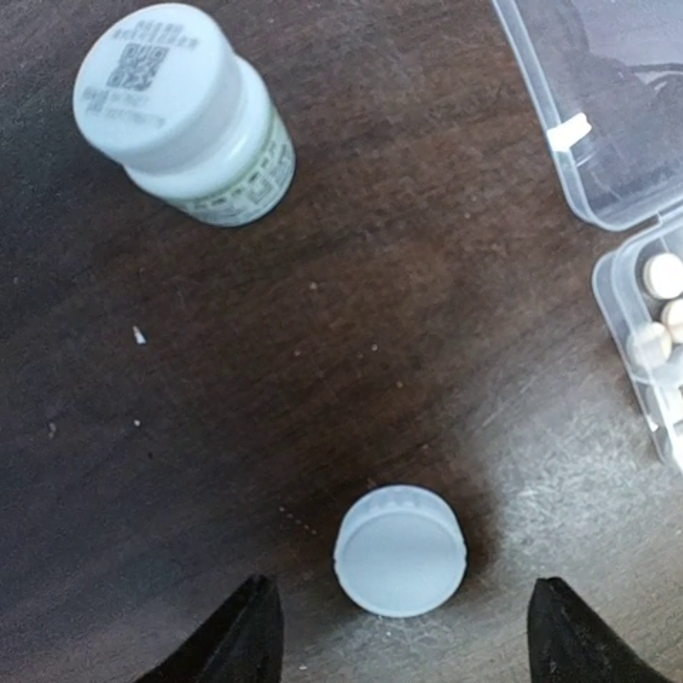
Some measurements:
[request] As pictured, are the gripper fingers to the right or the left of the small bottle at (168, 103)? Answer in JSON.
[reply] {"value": "right"}
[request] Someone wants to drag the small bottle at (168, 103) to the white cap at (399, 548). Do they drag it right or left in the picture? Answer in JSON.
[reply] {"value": "right"}
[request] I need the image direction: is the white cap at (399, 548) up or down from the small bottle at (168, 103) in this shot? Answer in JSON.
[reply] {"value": "down"}
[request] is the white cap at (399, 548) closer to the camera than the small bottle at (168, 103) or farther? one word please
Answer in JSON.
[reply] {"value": "farther"}
